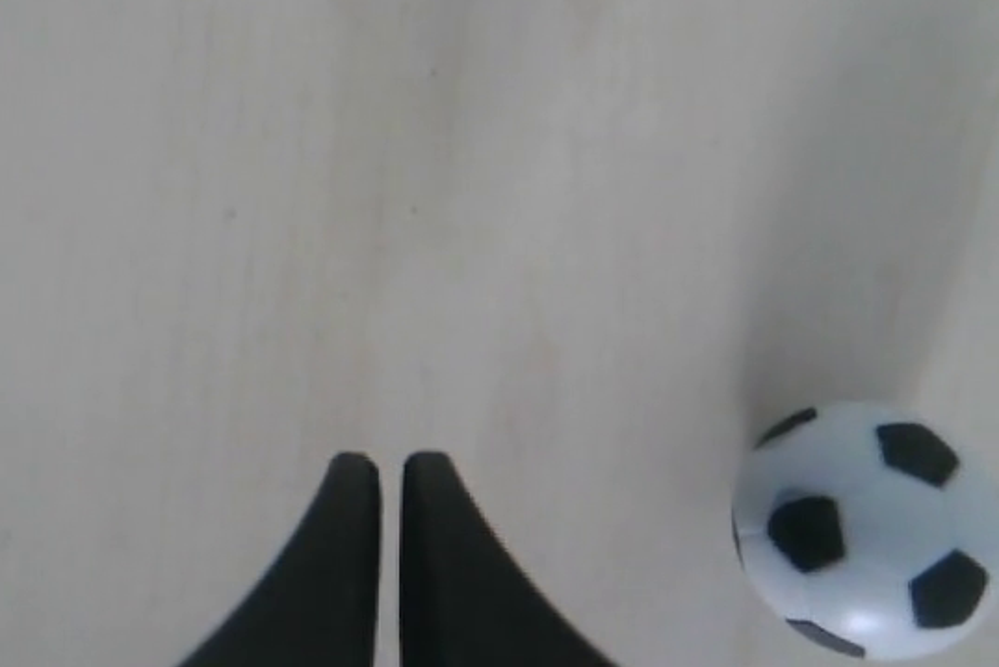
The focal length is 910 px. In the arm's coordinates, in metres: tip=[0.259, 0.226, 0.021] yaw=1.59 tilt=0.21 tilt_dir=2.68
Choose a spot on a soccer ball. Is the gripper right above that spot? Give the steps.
Soccer ball: pixel (864, 519)
Where the gripper would land: (381, 454)
Offset right in the image ≈ 0.058 m
Offset up in the image ≈ 0.003 m
Image right, in the arm's axes = (cos(yaw), sin(yaw)) = (cos(1.59), sin(1.59)) = (-0.019, 1.000)
Image up, in the arm's axes = (-sin(yaw), cos(yaw)) = (-1.000, -0.019)
Move = offset right × image right + offset up × image up = 0.058 × (-0.019, 1.000) + 0.003 × (-1.000, -0.019) = (-0.004, 0.058) m
Goal = tip + move = (0.259, 0.226) + (-0.004, 0.058) = (0.255, 0.284) m
Length of the move = √((-0.004)² + 0.058²) = 0.058 m
Lined up (within 0.02 m)? 0.058 ≥ 0.02, so no
